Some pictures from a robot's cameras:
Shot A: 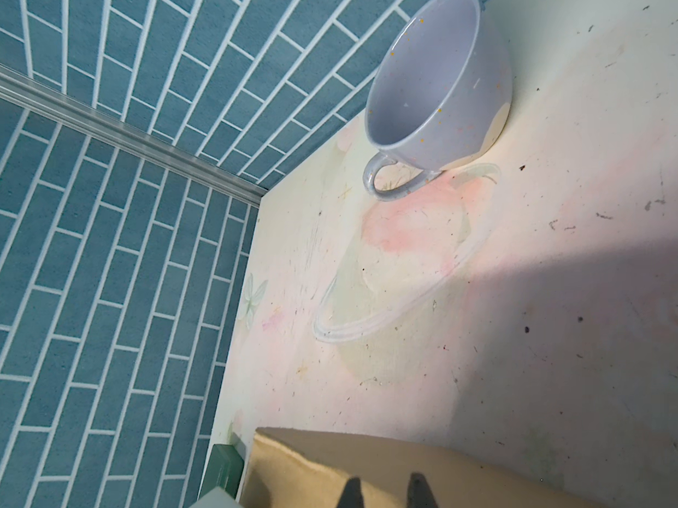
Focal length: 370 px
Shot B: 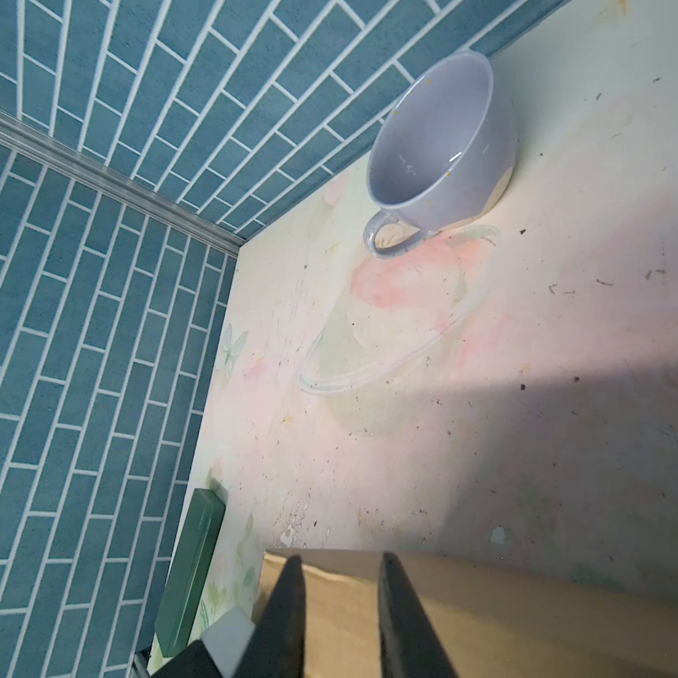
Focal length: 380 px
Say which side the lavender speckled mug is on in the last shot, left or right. Right.
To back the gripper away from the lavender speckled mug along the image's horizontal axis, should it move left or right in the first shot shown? Left.
